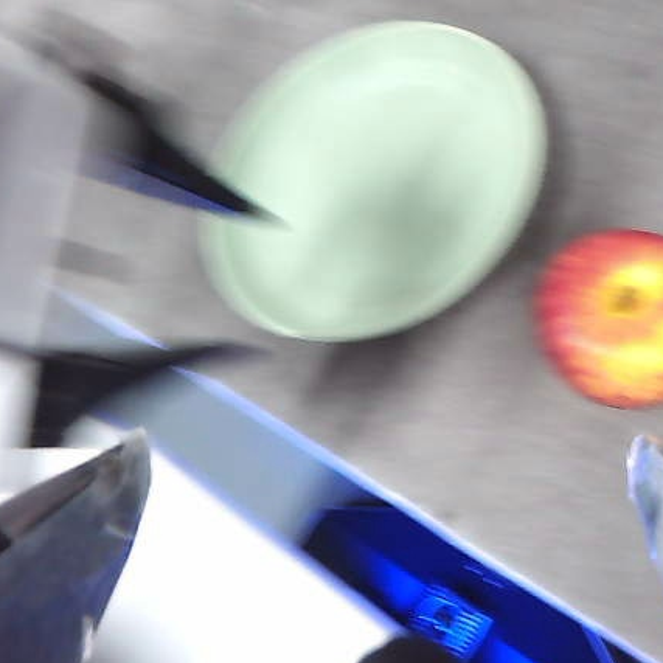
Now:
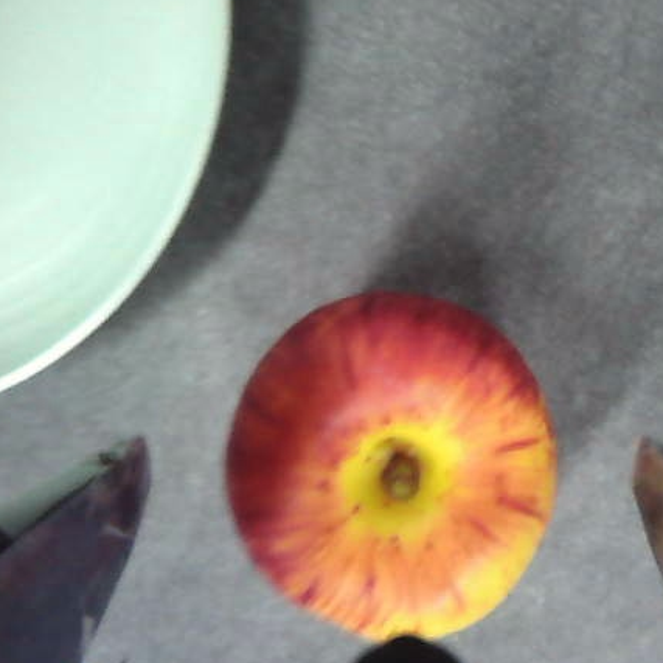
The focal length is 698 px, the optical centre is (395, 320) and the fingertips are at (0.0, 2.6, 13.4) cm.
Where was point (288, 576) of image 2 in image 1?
[566, 335]
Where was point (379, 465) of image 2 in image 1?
[615, 296]
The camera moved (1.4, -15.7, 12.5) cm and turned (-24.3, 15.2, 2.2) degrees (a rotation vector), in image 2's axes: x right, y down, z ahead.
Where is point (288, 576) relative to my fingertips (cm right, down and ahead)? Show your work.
Same point in image 1: (566, 335)
Lens distortion: small
With the camera's turn undone = (566, 335) rotated by (24.3, -15.2, -2.2) degrees = (376, 22)
Disparity in y = 22 − 576 = -554 px
Pixels from centre = 22 − 320 = -298 px
Depth = (focal length × move down − pixels from centre × move ahead) / disparity = (698 × (-15.7) − (-298) × 12.5) / (-554) = (-10958.6 − (-3725)) / (-554) = -7233.6 / (-554) = 13.1 cm
Right of the camera = (x − centre x) × depth / focal length = (288 − 395) × 13.1 / 698 = -2.0 cm
Down from the camera = (y − centre y) × depth / focal length = (576 − 320) × 13.1 / 698 = 4.8 cm
From the fingertips = (right, down, depth) − fingertips = (-2.0, 4.8, 13.1) − (0.0, 2.6, 13.4) = (-2.0, 2.2, -0.3) cm
Between the fingers? no
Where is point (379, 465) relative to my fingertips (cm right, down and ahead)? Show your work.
Same point in image 1: (615, 296)
Lens distortion: small
With the camera's turn undone = (615, 296) rotated by (24.3, -15.2, -2.2) degrees = (426, -23)
Disparity in y = -23 − 465 = -488 px
Pixels from centre = -23 − 320 = -343 px
Depth = (focal length × move down − pixels from centre × move ahead) / disparity = (698 × (-15.7) − (-343) × 12.5) / (-488) = (-10958.6 − (-4287.5)) / (-488) = -6671.1 / (-488) = 13.7 cm
Right of the camera = (x − centre x) × depth / focal length = (379 − 395) × 13.7 / 698 = -0.3 cm
Down from the camera = (y − centre y) × depth / focal length = (465 − 320) × 13.7 / 698 = 2.8 cm
From the fingertips = (right, down, depth) − fingertips = (-0.3, 2.8, 13.7) − (0.0, 2.6, 13.4) = (-0.3, 0.2, 0.3) cm
Between the fingers? yes
